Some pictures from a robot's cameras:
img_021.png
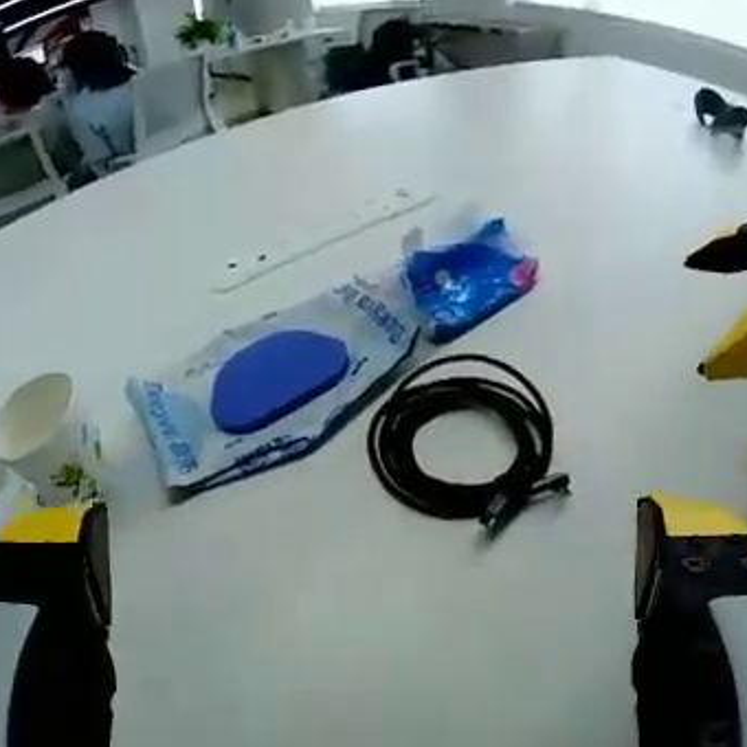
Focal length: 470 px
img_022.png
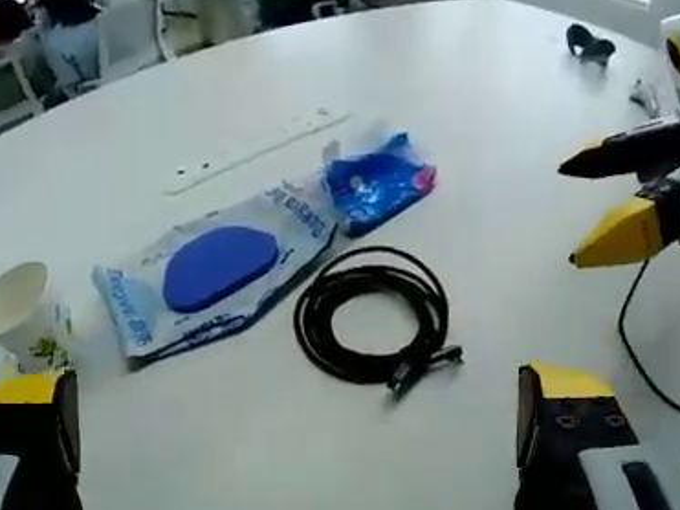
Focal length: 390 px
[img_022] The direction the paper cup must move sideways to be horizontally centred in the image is right.
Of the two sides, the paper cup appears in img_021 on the left.
